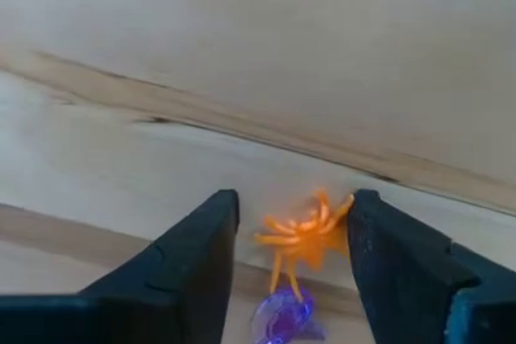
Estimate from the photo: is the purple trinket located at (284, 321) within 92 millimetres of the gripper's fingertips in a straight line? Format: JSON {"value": true}
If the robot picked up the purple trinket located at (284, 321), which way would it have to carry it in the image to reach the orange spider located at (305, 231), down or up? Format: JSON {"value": "up"}
